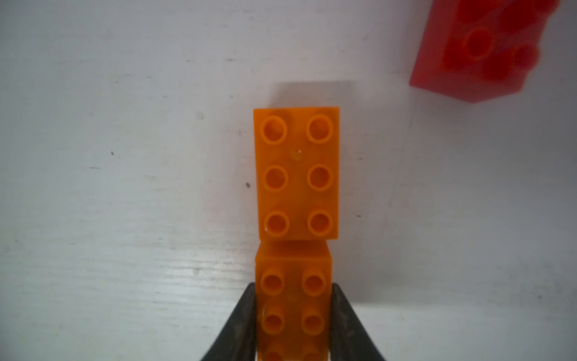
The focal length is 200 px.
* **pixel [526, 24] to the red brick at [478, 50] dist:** 1.8 centimeters.
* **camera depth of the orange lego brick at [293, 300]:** 8.1 centimeters.
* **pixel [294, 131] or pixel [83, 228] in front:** Pixel [294, 131].
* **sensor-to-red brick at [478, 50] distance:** 7.2 centimeters.
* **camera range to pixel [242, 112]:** 9.1 centimeters.
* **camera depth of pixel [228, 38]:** 8.6 centimeters.
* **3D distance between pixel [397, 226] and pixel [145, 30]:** 14.1 centimeters.
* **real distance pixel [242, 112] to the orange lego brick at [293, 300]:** 7.8 centimeters.
